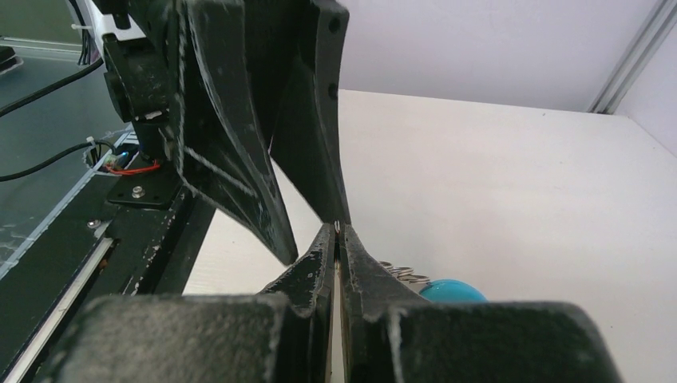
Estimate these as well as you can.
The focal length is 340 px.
Can you see whether point (382,91) or point (140,230) is farther from the camera? Answer in a sentence.
It would be point (382,91).
Measure how far point (635,355) and point (302,43) are from each other. Tell me briefly.
Looks like 38.7 cm.
Find how much deeper point (128,181) is than point (635,355) in this image. Tell me briefly.
Close to 9.4 cm.
Is it the case that point (302,43) lies farther from the camera than point (564,254)? Write 1 for yes and 0 for no.
0
How far does the camera sit from point (647,241)? Answer in a sentence.
Its depth is about 41.4 cm.
What distance is there between point (564,254) and point (140,230)? Answer in a sentence.
I get 46.7 cm.
How far do you reckon point (647,241) is from point (382,91)? Answer in a sentence.
I'd say 48.9 cm.
